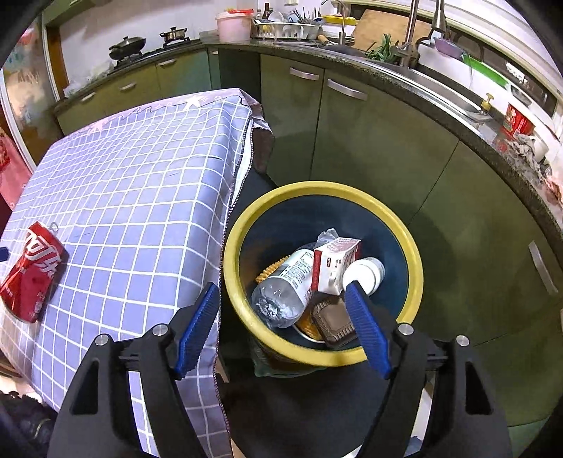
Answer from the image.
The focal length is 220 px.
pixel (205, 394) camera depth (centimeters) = 13
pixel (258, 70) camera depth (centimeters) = 75
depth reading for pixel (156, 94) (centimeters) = 118
